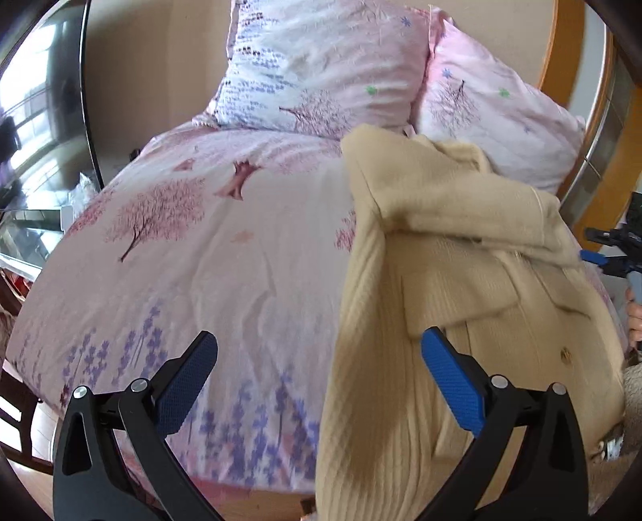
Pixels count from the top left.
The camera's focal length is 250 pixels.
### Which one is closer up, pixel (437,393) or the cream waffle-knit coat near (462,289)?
Pixel (437,393)

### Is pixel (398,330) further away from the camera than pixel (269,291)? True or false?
False

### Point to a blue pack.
No blue pack in this image

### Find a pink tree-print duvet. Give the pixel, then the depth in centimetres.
(193,249), 20 cm

